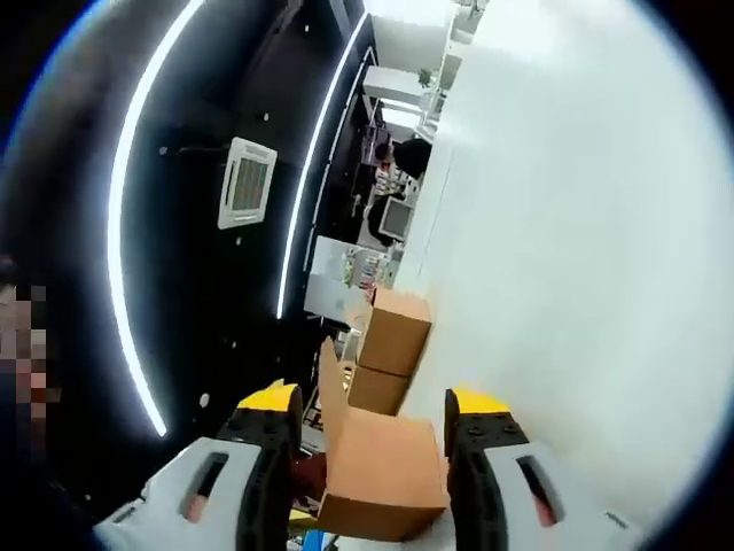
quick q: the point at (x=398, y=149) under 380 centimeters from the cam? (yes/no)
yes
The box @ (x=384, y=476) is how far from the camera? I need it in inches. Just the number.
4.1
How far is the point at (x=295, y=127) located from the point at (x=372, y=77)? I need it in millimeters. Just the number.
2761
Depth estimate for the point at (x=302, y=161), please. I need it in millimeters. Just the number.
3401
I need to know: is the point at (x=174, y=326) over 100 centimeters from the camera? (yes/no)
yes
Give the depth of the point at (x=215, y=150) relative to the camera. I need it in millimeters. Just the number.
1686
